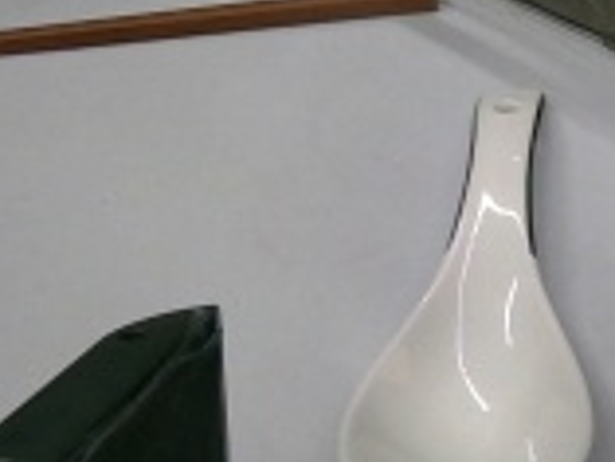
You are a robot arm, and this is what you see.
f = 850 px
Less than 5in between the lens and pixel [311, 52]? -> No
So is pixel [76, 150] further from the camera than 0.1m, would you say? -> Yes
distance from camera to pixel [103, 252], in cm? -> Roughly 21.4cm.
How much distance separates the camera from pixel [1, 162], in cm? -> The depth is 24.9cm.
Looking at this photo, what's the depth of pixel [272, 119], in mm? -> Around 238mm.
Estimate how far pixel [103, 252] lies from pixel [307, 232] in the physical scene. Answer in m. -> They're about 0.049m apart.
